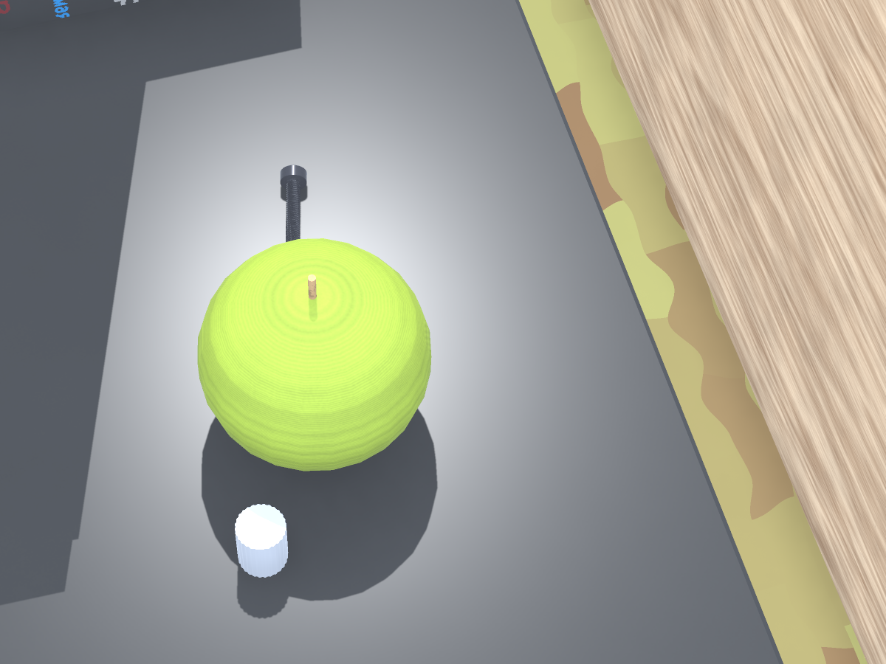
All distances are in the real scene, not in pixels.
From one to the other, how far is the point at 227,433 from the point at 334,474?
39 millimetres

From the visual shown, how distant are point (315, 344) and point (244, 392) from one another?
0.028 m

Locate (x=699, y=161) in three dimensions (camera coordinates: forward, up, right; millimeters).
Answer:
(1839, 143, 216)

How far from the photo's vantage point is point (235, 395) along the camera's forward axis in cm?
67.4

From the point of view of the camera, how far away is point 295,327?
0.666m

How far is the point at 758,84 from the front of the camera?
165.4 centimetres

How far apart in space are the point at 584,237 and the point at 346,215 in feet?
0.277

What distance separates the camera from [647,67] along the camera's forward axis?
6.315 feet

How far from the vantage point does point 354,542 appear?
2.307 ft

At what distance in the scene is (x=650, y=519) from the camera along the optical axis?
711 mm

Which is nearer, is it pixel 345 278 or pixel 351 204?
pixel 345 278

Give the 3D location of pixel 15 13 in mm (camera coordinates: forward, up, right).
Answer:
(805, 118, -158)

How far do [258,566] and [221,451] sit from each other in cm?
4.9

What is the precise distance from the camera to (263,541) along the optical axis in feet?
2.232

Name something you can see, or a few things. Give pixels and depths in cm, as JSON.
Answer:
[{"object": "cap", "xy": [261, 540], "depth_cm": 68.1}]

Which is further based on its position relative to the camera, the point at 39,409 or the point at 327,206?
the point at 327,206

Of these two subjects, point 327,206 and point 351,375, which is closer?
point 351,375

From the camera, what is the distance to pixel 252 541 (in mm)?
680
